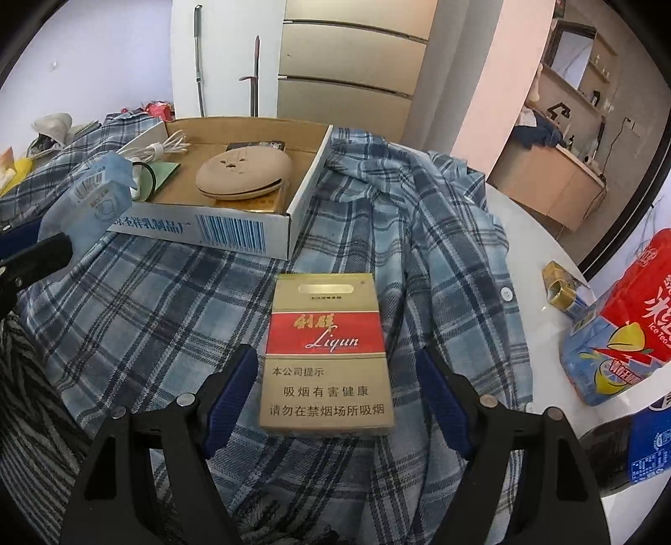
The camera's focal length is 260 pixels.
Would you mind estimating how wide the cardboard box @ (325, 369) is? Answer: 54 mm
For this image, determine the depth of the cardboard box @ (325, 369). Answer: 107 mm
